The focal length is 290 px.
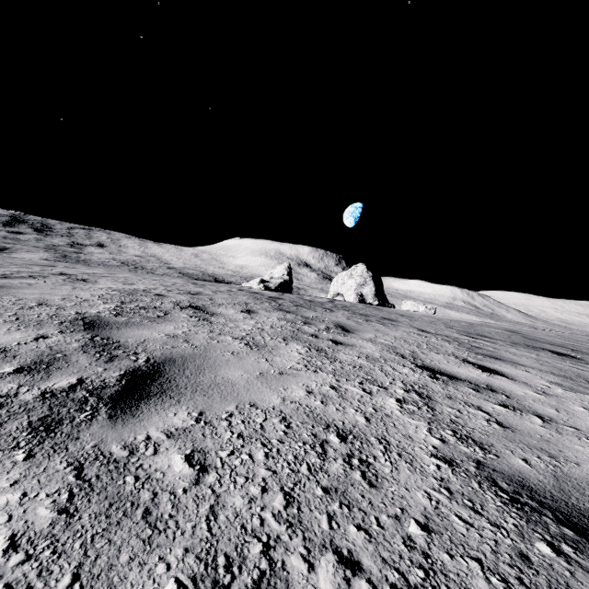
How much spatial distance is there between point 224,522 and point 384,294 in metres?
38.7

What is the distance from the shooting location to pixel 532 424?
2.35 meters

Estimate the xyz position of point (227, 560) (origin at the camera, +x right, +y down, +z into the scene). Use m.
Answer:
(-0.21, 0.85, 0.94)

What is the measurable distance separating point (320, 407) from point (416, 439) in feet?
2.12

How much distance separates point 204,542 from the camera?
3.24ft

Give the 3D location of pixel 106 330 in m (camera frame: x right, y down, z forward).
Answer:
(-2.01, 0.39, 3.14)

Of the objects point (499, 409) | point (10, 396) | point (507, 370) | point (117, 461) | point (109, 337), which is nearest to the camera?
point (117, 461)

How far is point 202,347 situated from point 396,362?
2.33 metres

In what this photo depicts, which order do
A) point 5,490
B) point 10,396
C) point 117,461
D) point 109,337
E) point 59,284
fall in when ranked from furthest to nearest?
point 59,284 → point 109,337 → point 10,396 → point 117,461 → point 5,490

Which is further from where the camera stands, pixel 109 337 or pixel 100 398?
pixel 109 337

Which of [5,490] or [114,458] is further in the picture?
[114,458]

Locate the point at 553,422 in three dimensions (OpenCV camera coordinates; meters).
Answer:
(2.16, 1.07, 2.45)

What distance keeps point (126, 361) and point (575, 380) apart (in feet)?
18.4

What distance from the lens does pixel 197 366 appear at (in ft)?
8.39

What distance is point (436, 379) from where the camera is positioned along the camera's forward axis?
126 inches

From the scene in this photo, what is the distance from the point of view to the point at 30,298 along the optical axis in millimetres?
4012

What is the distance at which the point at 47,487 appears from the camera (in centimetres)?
110

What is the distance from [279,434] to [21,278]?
7.01 meters

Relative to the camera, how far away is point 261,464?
142 centimetres

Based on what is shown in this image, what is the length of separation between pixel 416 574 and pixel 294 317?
17.1ft

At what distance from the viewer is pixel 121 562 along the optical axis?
0.88m

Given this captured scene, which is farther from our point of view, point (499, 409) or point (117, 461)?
point (499, 409)

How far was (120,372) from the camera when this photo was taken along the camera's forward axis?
218 cm
